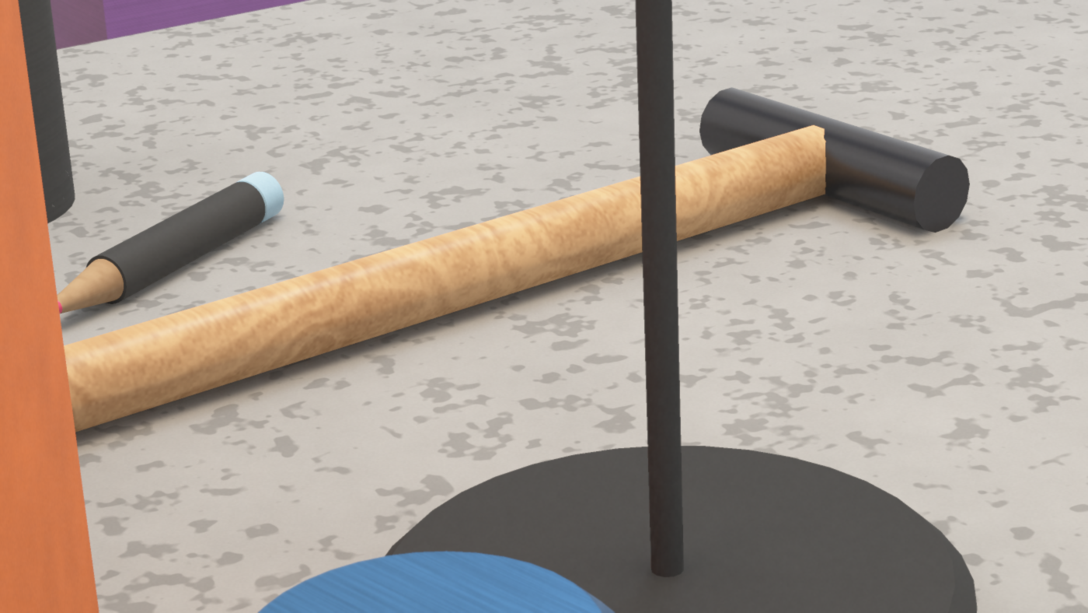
[request] Where along the depth axis is the marker near column 173, row 243, counting from the camera (m)? Leave out the unit.
[reply] 0.761
[request] distance from camera to the hammer near column 514, row 254 (m)? Leave out the unit.
[reply] 0.723
[request] How far does the camera sit from the surface at column 735, row 568 (m)? Leave out the unit.
[reply] 0.529
[request] checking depth order, the surface at column 28, row 408 or the surface at column 374, row 268 nearer the camera?
[reply] surface at column 28, row 408
